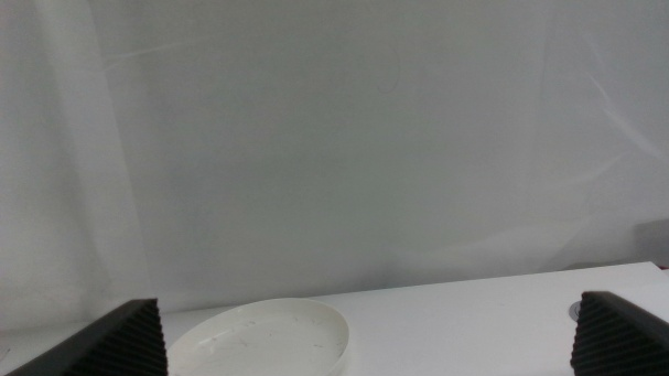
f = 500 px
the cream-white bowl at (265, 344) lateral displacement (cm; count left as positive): 10
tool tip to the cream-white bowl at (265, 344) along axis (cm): 33
